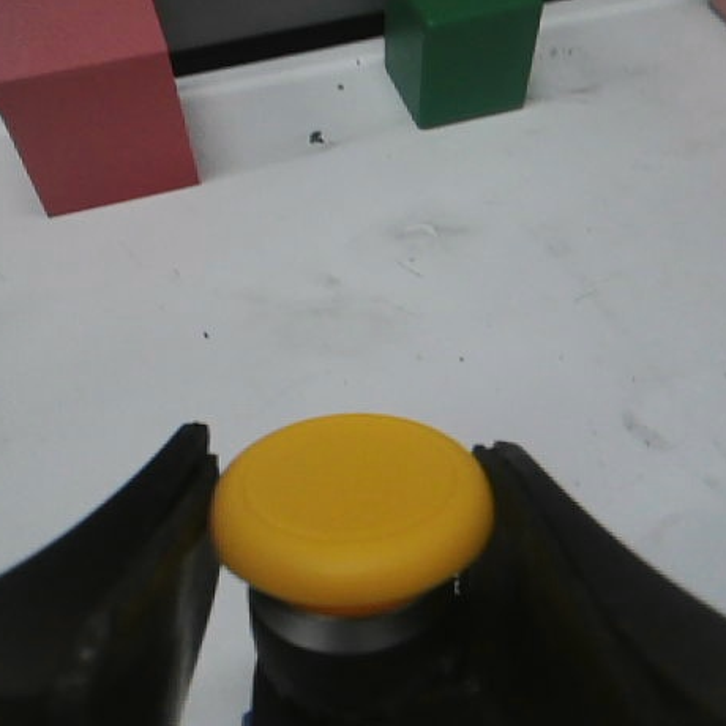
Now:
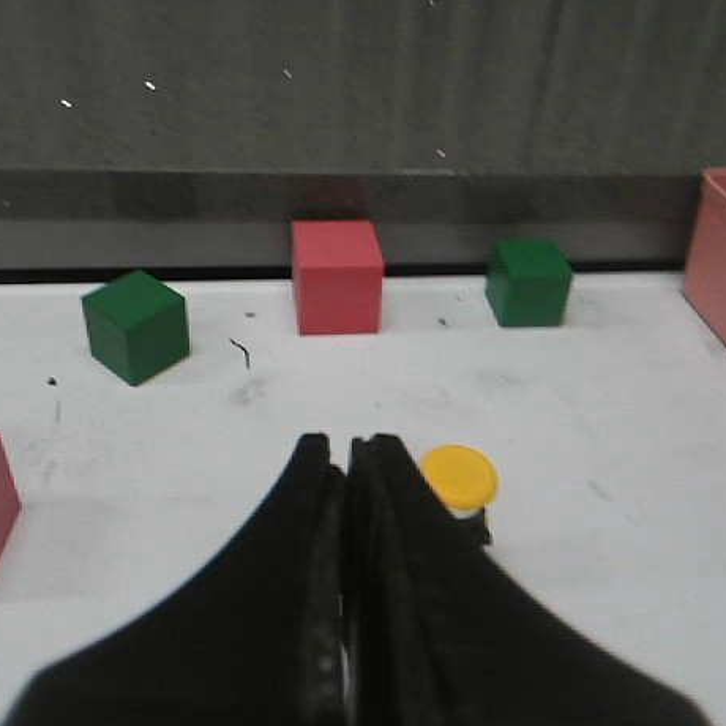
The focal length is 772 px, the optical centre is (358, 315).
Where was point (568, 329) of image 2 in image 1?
[539, 108]
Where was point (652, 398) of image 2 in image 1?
[706, 214]
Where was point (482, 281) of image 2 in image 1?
[379, 47]
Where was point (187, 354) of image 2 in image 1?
out of view
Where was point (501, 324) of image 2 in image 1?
[419, 122]
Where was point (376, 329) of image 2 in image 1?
[195, 176]
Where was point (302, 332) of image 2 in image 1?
[49, 209]
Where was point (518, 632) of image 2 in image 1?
on the gripper
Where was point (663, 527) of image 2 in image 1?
out of view
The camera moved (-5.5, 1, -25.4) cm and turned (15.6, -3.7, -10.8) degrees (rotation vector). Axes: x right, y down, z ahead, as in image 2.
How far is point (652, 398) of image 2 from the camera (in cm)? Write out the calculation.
Same point in image 1: (706, 214)
Lens distortion: small
Without the rotation = (706, 214) rotated by (-15.6, 3.7, 10.8) degrees = (766, 500)
Parallax in x = 766 - 652 = 114 px
Pixels from centre = 766 - 358 = 408 px
Depth = (focal length * move right - pixels from centre * move ahead) / parallax = (772 * (-5.5) - 408 * (-25.4)) / 114 = (-4246 - (-10363.2)) / 114 = 6117.2 / 114 = 53.7 cm
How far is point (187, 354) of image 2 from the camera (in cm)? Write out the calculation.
Same point in image 1: out of view, so can't triangulate
Depth ~ 53.1 cm
